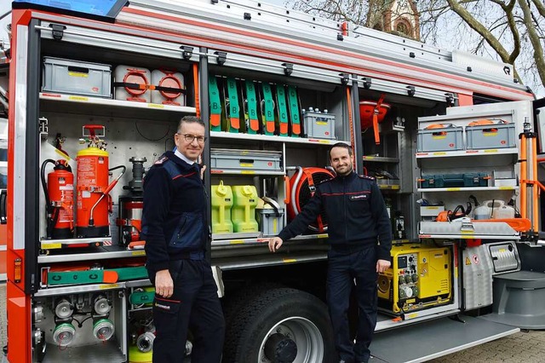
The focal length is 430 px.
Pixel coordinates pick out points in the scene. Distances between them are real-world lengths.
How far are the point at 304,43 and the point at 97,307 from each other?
104 inches

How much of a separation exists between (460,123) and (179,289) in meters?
3.45

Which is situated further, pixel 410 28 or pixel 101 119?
pixel 410 28

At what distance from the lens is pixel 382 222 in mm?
3586

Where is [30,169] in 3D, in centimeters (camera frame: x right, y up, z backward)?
(-146, 7, -259)

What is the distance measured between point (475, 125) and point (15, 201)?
4122mm

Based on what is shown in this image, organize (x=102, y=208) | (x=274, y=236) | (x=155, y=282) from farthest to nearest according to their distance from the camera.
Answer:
(x=274, y=236) → (x=102, y=208) → (x=155, y=282)

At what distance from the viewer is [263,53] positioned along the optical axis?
11.5 feet

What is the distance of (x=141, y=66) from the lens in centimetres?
334

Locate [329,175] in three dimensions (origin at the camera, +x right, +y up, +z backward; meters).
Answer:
(0.53, 0.05, -4.02)

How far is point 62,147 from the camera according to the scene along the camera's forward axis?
10.9ft

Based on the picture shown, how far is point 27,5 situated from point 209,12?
1.27 metres

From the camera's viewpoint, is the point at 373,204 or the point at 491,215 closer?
the point at 373,204

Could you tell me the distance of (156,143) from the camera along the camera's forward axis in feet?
12.1

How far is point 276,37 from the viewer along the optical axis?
3604mm

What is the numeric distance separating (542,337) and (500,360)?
135 cm

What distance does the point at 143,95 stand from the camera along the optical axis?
127 inches

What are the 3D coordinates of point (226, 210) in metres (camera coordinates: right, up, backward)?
(-0.36, -0.23, -3.44)

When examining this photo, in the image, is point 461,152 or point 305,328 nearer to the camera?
point 305,328

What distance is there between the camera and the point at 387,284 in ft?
13.5

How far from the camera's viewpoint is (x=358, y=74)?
3.98 meters

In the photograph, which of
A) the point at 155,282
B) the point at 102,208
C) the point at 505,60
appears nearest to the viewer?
the point at 155,282

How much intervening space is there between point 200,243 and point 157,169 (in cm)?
55
